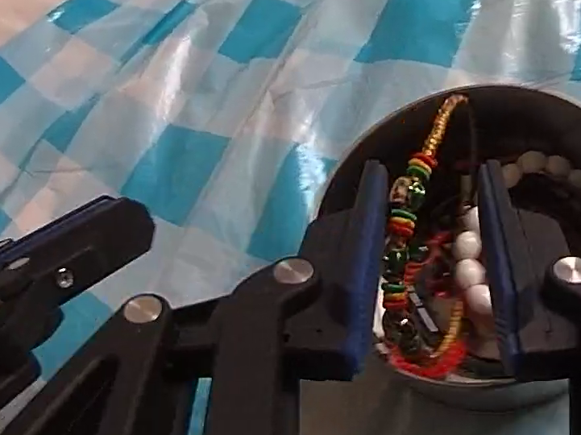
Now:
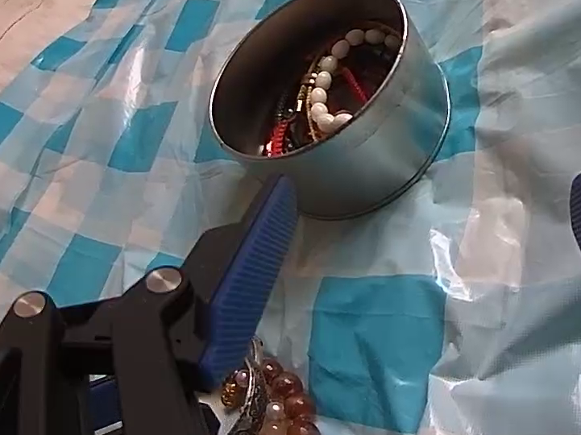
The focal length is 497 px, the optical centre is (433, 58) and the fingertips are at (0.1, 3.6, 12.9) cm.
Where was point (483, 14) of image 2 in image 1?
out of view
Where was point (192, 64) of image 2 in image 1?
[258, 96]
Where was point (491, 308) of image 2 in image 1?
out of view
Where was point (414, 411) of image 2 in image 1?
out of view
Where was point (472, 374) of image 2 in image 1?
out of view
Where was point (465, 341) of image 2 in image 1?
out of view
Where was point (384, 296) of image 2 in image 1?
out of view
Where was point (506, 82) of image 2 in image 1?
out of view
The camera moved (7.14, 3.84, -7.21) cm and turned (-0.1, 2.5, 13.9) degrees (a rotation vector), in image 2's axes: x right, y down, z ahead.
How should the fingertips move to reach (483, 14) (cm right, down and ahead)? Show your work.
Match in image 1: out of view, so can't triangulate
Depth ~ 23.3 cm
Right of the camera = (x - centre x) * depth / focal length = (483 - 433) * 23.3 / 497 = 2.3 cm
Down from the camera = (y - centre y) * depth / focal length = (14 - 58) * 23.3 / 497 = -2.1 cm
Offset = (right, down, depth) - fingertips = (2.3, -2.1, 23.3) - (0.1, 3.6, 12.9) = (2.2, -5.7, 10.4) cm
Between the fingers? no
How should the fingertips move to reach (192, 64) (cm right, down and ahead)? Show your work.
Match in image 1: (258, 96)
Lens distortion: significant, but it mostly cancels in the depth
Corrected for the turn = (258, 96) rotated by (0.1, -2.5, -13.9) degrees = (248, 140)
Disparity in y = 140 - 64 = 76 px
Pixels from centre = 140 - 58 = 82 px
Depth = (focal length * move down - pixels from centre * move ahead) / disparity = (497 * 3.84 - 82 * (-7.21)) / 76 = (1908.48 - (-591.22)) / 76 = 2499.7 / 76 = 32.9 cm
Right of the camera ~ -17.4 cm
Down from the camera ~ 0.4 cm
Offset = (right, down, depth) - fingertips = (-17.4, 0.4, 32.9) - (0.1, 3.6, 12.9) = (-17.5, -3.2, 20.0) cm
Between the fingers? no
